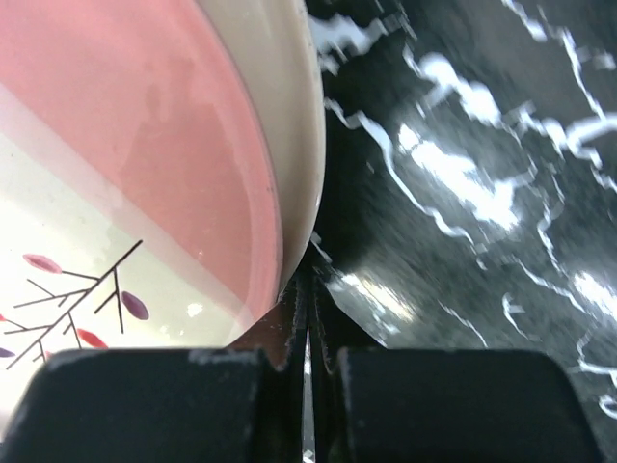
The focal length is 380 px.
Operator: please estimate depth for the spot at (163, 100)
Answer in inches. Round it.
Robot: 4
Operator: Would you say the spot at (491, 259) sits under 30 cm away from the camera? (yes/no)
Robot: Yes.
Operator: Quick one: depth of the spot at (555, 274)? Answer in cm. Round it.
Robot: 14
